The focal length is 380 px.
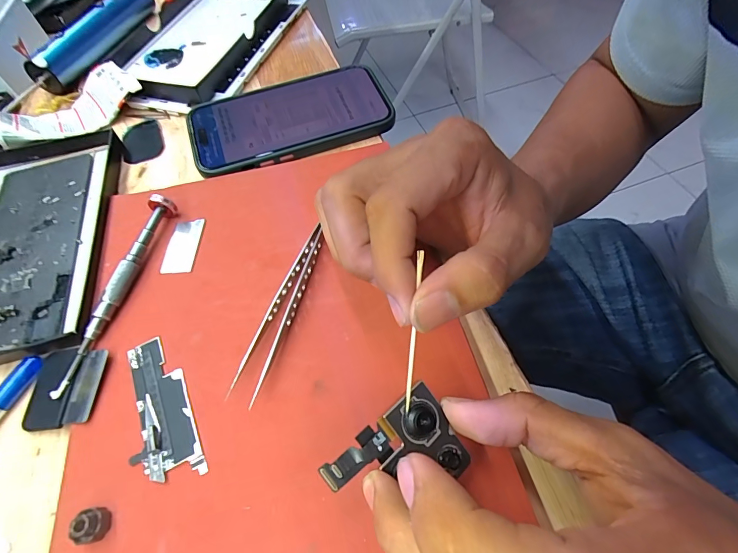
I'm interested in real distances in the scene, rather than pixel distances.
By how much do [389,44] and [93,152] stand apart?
129.9 cm

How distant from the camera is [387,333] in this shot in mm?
196

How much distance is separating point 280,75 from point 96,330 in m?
0.254

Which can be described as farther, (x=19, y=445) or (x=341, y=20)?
(x=341, y=20)

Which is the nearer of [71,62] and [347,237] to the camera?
[347,237]

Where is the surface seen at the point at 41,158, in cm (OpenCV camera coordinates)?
(-24.6, -8.9, 28.2)

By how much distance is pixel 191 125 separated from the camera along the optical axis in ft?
0.914

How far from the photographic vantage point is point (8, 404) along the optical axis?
188 mm

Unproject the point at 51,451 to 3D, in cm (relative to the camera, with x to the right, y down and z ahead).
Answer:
(-15.2, 8.4, 18.0)

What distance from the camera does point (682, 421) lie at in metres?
0.345

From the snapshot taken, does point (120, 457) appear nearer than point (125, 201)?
Yes

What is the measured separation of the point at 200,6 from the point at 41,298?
0.332 m

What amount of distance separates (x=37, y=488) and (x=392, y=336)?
178 mm

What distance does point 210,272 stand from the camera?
0.731 feet

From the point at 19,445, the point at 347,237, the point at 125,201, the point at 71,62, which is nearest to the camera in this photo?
the point at 347,237

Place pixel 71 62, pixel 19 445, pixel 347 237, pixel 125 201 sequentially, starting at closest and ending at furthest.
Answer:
1. pixel 347 237
2. pixel 19 445
3. pixel 125 201
4. pixel 71 62

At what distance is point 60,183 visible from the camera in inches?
10.53

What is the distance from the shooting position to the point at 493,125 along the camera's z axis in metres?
1.293

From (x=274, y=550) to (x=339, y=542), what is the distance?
0.085ft

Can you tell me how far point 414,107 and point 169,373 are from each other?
1471mm

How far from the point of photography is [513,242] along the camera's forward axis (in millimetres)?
149

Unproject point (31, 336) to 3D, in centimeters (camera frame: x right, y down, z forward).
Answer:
(-18.6, 3.3, 20.8)

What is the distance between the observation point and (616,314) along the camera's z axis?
0.364 m
